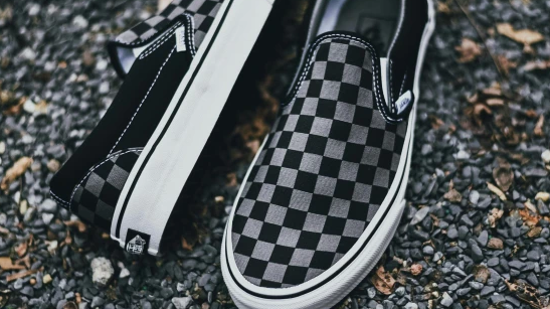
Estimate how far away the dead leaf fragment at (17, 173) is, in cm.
65.6
